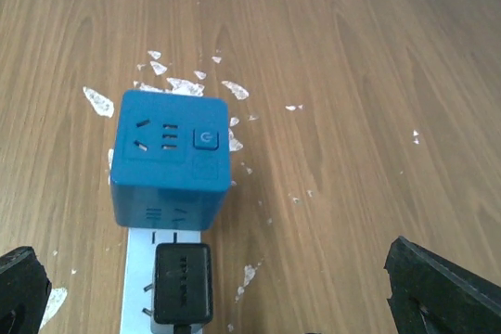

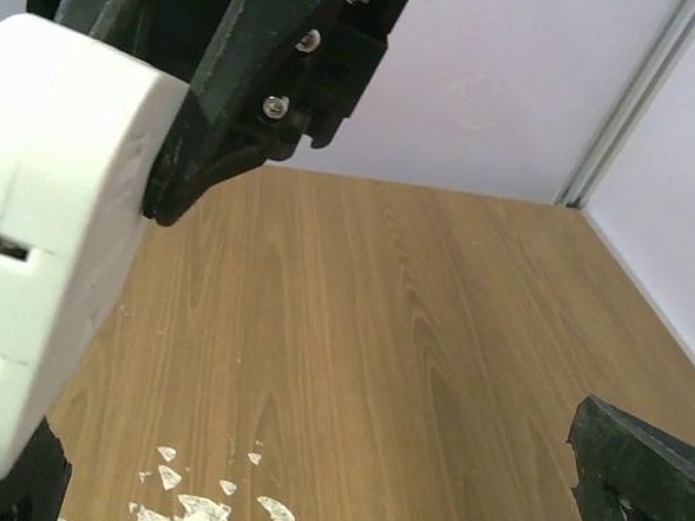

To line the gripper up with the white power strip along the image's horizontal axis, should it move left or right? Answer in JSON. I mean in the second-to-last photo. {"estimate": "left"}
